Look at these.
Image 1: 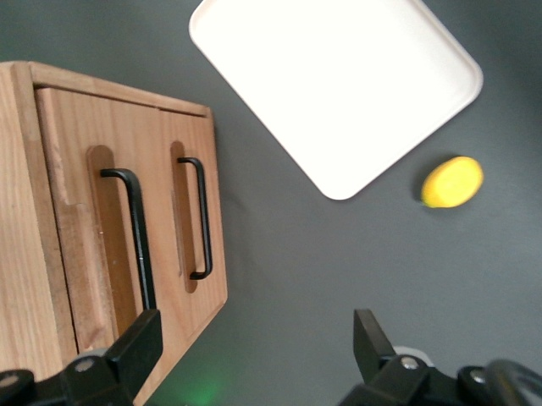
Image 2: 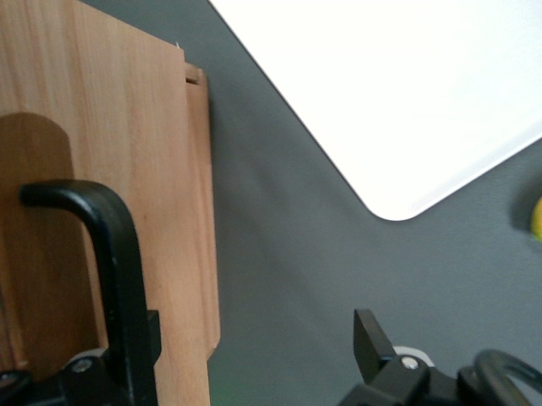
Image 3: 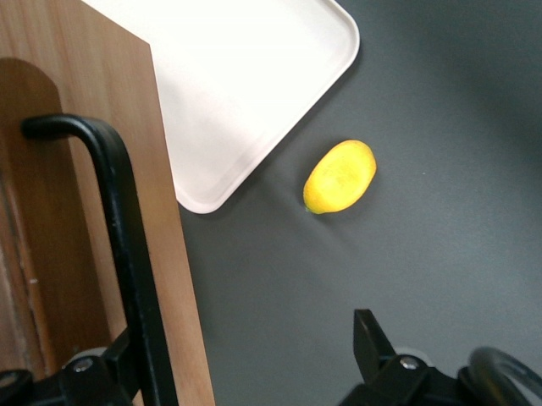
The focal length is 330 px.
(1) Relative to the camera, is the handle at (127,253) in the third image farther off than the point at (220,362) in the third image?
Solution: No.
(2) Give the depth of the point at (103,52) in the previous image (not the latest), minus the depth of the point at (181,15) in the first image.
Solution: -38.4 cm.
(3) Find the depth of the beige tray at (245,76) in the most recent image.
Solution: 36.0 cm.
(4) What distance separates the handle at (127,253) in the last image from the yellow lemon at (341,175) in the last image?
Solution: 24.7 cm.
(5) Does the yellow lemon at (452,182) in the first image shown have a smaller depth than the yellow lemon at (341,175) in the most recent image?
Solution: No.
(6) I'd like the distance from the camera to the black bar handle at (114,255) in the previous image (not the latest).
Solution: 10.2 cm.
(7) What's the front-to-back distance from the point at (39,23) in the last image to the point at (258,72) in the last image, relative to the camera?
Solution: 22.5 cm.
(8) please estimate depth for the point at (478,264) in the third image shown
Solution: 34.7 cm.
